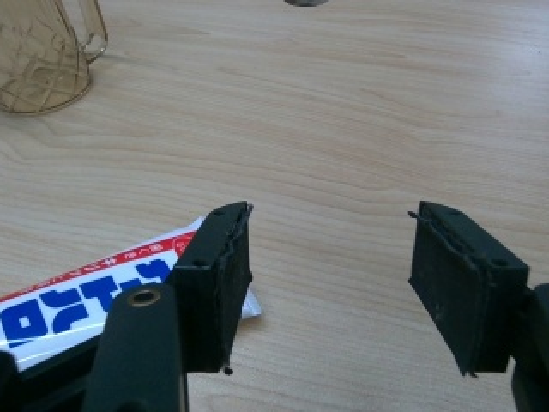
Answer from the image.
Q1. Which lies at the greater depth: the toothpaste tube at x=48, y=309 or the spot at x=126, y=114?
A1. The spot at x=126, y=114.

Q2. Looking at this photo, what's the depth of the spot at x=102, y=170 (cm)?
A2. About 23.5 centimetres.

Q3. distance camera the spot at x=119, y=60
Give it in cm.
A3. About 32.2 centimetres.

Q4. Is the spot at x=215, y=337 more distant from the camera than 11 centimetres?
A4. No.

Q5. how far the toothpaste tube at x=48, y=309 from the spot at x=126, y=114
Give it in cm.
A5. About 16.5 centimetres.

